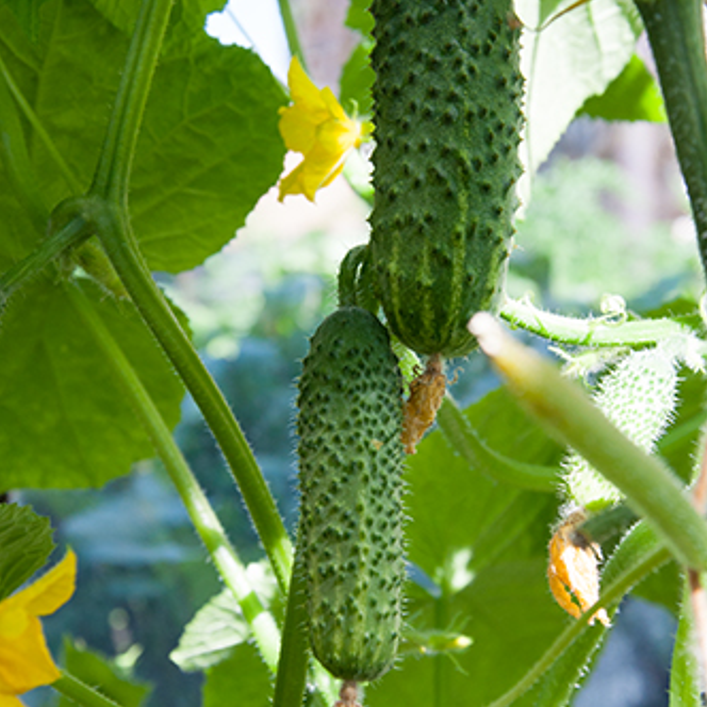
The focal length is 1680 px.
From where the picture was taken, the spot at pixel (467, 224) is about 38.9 cm away.
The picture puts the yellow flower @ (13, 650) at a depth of 36.3 cm.
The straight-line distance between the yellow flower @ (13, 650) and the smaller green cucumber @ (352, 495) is 8.5 cm.
